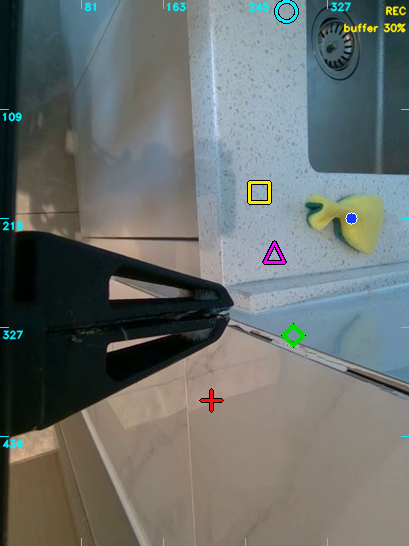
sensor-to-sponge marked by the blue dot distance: 0.351 metres
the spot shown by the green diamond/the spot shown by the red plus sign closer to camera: the spot shown by the green diamond
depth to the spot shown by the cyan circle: 0.318 metres
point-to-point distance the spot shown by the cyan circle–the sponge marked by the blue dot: 0.189 metres
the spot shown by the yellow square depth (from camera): 0.322 metres
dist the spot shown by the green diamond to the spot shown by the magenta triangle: 0.122 metres
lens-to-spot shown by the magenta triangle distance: 0.334 metres
